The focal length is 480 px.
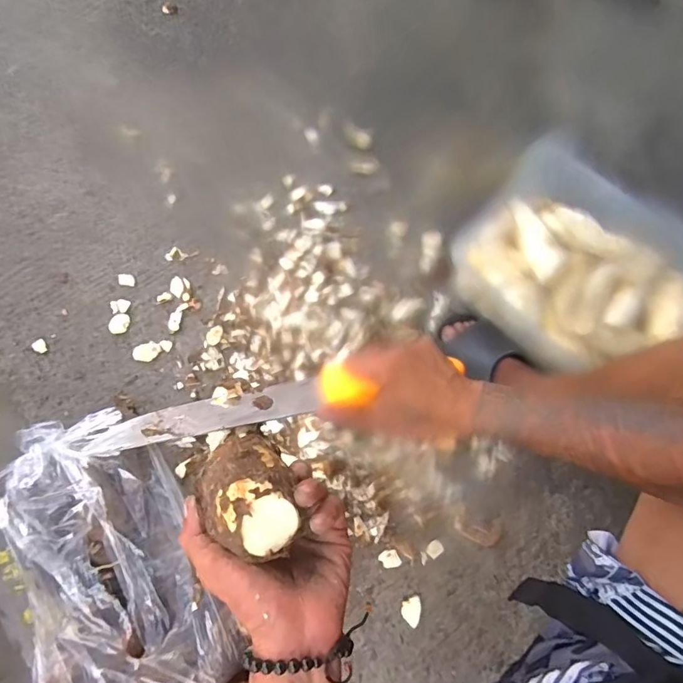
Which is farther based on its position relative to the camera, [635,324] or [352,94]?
[352,94]

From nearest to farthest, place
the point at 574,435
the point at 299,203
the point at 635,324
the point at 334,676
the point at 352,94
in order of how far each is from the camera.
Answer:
the point at 334,676
the point at 574,435
the point at 635,324
the point at 299,203
the point at 352,94

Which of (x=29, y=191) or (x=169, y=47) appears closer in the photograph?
(x=29, y=191)

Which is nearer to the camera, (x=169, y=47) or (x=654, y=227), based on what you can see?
(x=654, y=227)

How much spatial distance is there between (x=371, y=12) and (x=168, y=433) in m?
1.023

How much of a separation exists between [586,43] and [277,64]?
2.323 feet

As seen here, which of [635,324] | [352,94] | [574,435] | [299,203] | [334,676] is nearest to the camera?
[334,676]

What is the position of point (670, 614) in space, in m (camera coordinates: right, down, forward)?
(0.254, 0.211, 0.372)

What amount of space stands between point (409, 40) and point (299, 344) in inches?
27.70

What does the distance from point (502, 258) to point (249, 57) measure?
25.98 inches

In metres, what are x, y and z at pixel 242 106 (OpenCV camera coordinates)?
(-0.196, -0.467, 0.954)

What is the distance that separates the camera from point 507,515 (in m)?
0.732

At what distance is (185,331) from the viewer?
82.6cm

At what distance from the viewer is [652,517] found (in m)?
0.396

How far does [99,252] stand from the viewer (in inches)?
34.12

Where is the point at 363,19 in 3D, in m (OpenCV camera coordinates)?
(0.045, -0.677, 1.012)

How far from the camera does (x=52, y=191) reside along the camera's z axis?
0.897 meters

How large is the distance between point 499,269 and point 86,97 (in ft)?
2.863

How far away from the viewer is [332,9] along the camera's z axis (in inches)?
39.88

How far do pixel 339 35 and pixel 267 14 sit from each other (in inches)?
6.13

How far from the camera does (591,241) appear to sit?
2.204 feet

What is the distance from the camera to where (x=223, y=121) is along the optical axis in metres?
0.944

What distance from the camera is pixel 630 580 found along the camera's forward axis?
39.9cm
